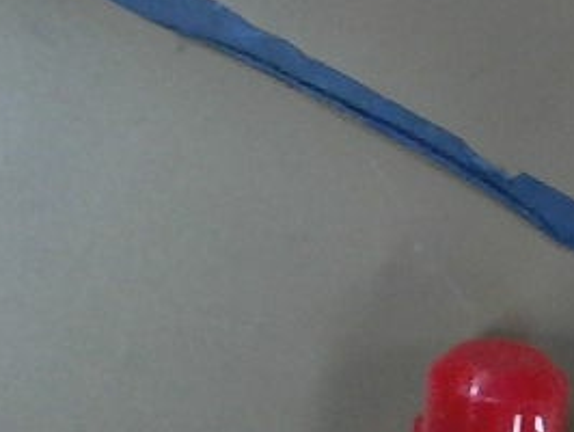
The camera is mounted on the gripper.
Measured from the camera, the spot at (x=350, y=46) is 195 mm away.
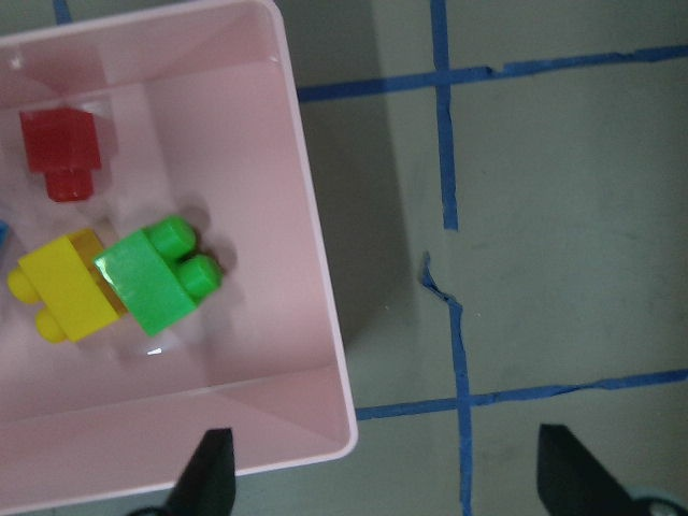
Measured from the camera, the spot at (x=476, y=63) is 334 mm away.
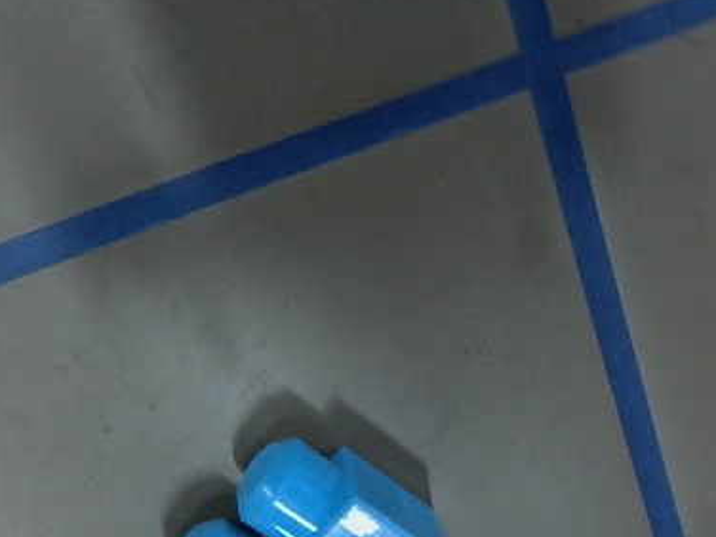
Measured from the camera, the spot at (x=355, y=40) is 227 mm away.
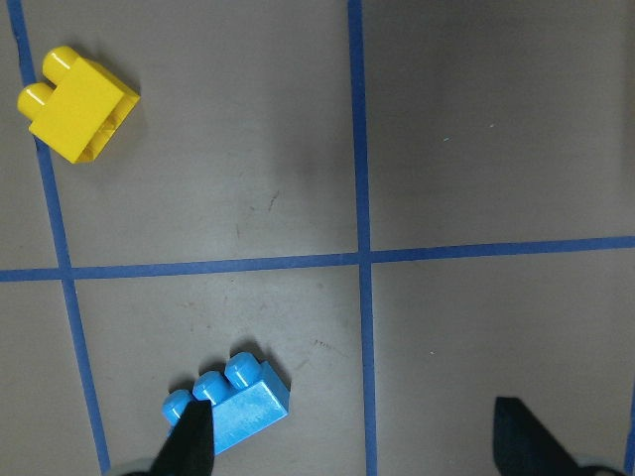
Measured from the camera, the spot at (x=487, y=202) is 361 mm away.
